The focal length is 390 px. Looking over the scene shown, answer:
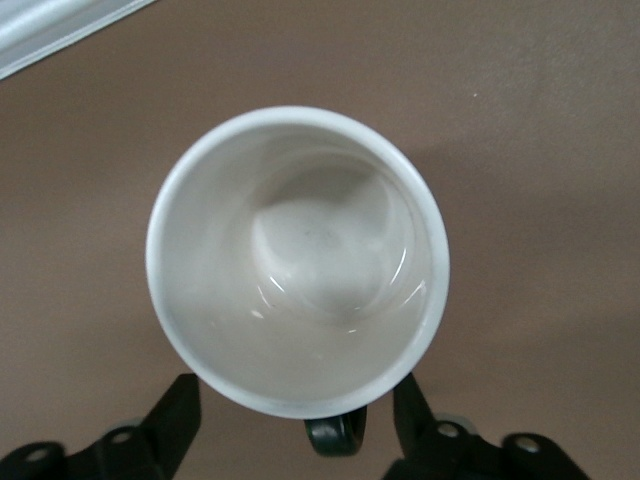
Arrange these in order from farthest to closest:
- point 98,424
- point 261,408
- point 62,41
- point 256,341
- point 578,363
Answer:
point 98,424 > point 62,41 > point 578,363 > point 256,341 > point 261,408

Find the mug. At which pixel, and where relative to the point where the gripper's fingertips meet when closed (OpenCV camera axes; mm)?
[301,260], offset (0, -50, 37)

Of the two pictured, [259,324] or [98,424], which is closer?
[259,324]

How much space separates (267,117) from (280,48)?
0.354 ft

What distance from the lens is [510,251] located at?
18.6cm

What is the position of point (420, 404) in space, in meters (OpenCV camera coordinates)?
(0.032, 0.053, 0.125)

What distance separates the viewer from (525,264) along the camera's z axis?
0.606ft

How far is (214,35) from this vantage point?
0.205 metres

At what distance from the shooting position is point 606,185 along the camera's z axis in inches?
6.89

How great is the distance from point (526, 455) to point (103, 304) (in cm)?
22.9

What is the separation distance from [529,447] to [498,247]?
10.7 centimetres

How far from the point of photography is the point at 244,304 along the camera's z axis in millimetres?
176

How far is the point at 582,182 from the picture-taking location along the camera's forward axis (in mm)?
177

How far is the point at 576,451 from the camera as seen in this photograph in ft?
0.612

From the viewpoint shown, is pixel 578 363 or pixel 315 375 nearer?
pixel 315 375

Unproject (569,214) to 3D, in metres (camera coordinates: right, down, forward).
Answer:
(0.115, -0.013, 0.179)

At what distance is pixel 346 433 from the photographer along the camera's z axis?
14.5 centimetres

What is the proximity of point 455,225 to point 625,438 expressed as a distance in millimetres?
128
